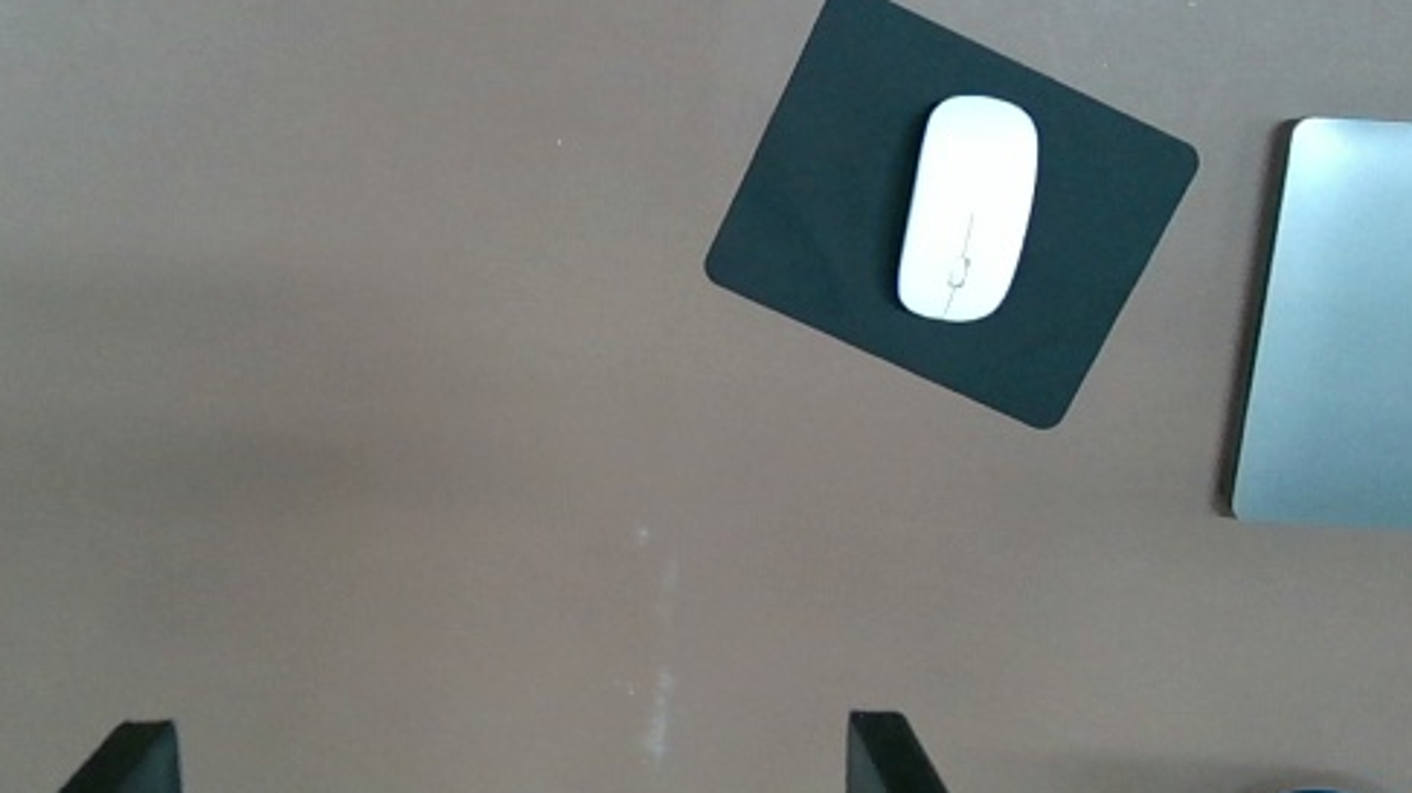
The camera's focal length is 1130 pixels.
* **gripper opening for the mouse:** 6.0 centimetres.
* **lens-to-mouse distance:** 55.8 centimetres.
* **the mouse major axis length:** 11.3 centimetres.
